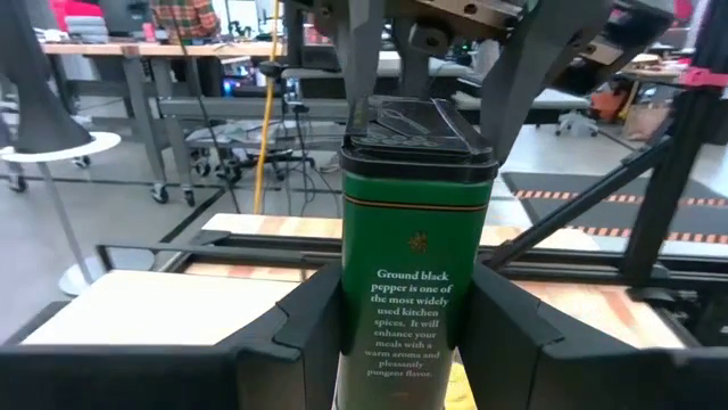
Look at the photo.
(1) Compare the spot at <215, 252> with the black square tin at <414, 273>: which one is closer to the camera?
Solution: The black square tin at <414, 273>.
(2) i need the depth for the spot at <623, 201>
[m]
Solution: 2.430 m.
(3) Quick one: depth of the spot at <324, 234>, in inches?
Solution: 28.2 in.
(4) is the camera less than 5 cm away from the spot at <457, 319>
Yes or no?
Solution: No.
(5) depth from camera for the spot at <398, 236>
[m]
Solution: 0.076 m.
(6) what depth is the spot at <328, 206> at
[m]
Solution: 2.477 m.
